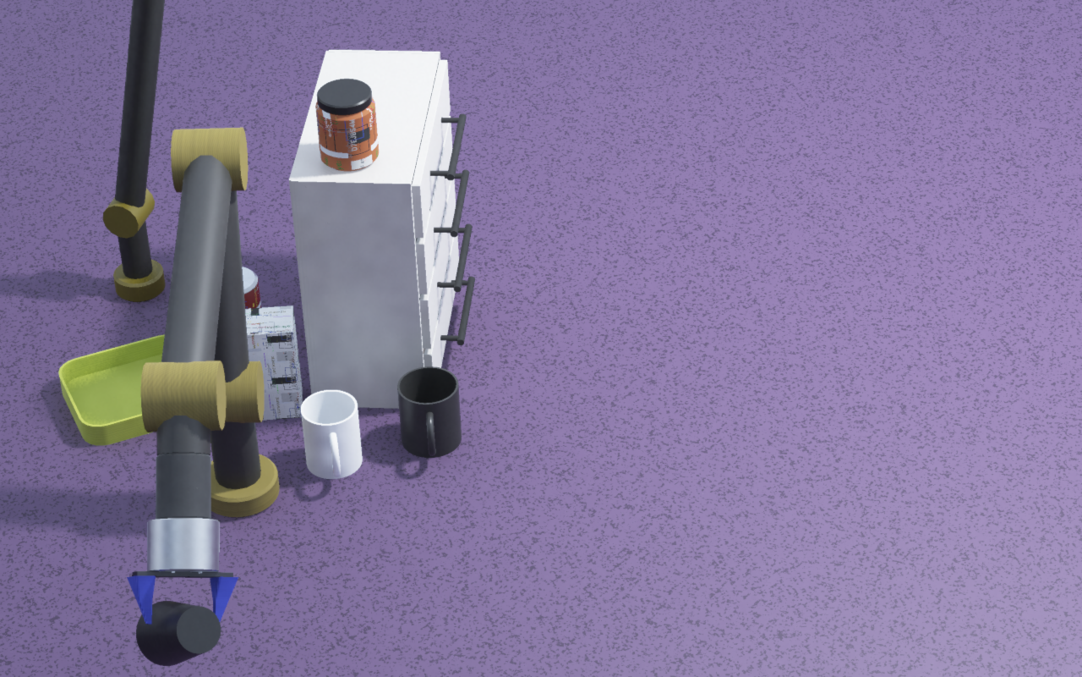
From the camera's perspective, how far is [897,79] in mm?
4410

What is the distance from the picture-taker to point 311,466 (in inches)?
142.20

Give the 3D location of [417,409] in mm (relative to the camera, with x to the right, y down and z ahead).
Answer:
(-173, 98, 3589)

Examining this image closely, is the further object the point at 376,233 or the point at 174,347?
the point at 376,233

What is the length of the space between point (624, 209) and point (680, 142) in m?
0.216

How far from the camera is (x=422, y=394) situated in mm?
3674

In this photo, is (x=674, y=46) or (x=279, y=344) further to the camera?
(x=674, y=46)

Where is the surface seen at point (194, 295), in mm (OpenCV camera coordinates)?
(-423, -52, 3146)

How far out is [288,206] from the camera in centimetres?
415.6

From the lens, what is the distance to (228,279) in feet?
11.144

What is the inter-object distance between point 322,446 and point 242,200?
729mm

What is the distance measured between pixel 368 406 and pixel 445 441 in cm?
16.3

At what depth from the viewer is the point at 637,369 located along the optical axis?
3.788 metres

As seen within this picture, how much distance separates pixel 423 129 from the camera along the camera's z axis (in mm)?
3614

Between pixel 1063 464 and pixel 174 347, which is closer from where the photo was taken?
pixel 174 347

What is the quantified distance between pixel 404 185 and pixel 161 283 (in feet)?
2.064

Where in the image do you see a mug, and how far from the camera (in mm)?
(331, 434), 3553 mm

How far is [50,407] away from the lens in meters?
3.756
